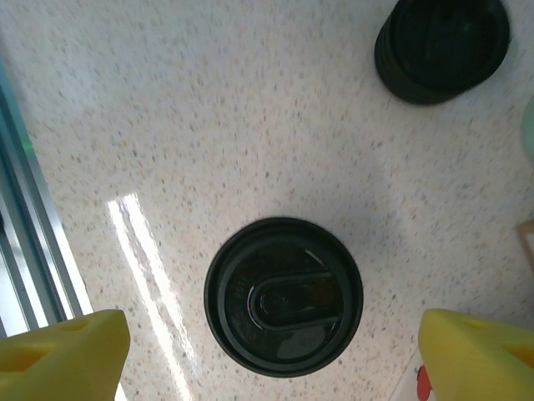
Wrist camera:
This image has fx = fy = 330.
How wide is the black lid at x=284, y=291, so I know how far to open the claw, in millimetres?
86 millimetres
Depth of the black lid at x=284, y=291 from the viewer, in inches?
6.8 inches
